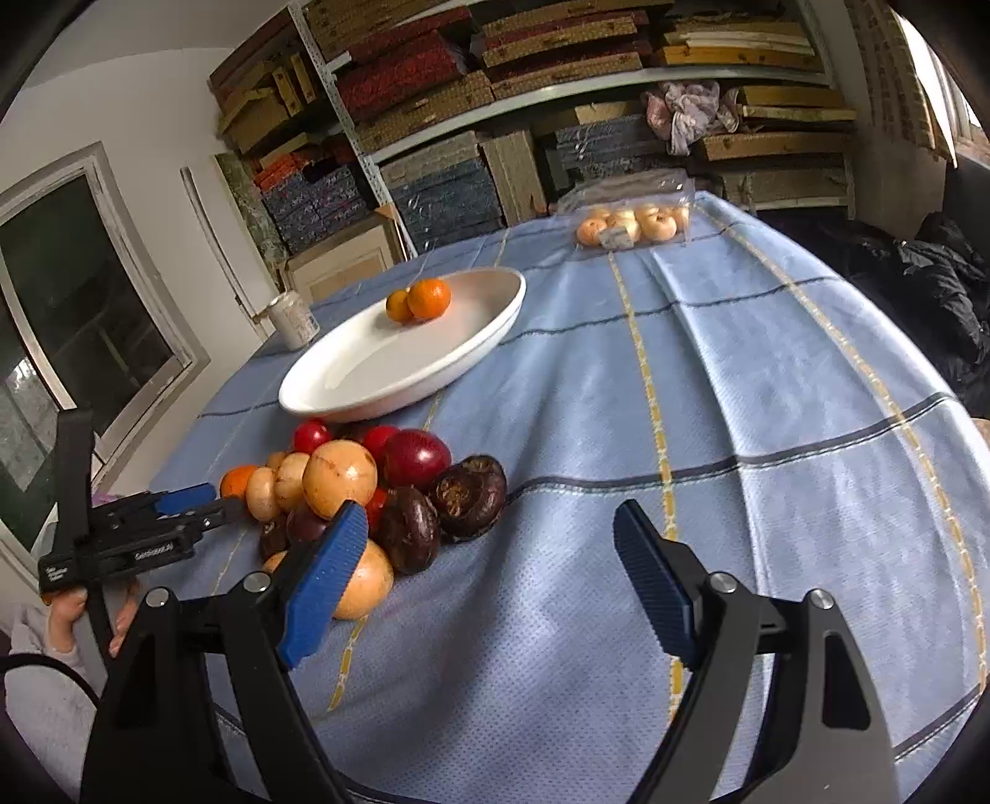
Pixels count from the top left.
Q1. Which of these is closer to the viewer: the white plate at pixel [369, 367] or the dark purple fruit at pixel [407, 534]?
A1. The dark purple fruit

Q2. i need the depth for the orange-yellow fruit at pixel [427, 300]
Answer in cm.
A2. About 40.1 centimeters

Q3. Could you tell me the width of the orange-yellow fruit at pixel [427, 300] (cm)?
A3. About 4.8 centimeters

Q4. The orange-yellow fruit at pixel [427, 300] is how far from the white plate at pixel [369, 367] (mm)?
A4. About 96 millimeters

